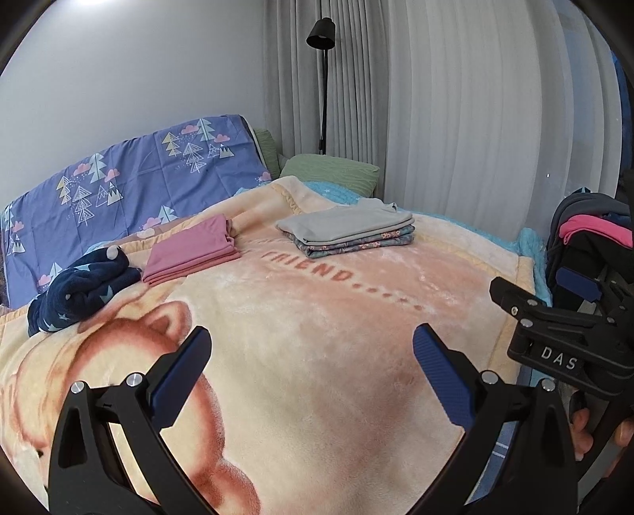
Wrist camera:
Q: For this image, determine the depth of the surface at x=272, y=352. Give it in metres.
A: The surface at x=272, y=352 sits about 0.281 metres away.
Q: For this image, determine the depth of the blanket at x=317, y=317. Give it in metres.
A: The blanket at x=317, y=317 sits about 0.323 metres away.
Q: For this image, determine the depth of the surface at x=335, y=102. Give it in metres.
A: The surface at x=335, y=102 sits about 1.020 metres away.
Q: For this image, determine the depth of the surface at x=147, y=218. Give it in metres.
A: The surface at x=147, y=218 sits about 0.838 metres away.
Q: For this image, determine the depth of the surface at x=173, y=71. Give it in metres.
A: The surface at x=173, y=71 sits about 0.849 metres away.
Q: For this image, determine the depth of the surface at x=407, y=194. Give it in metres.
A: The surface at x=407, y=194 sits about 0.978 metres away.
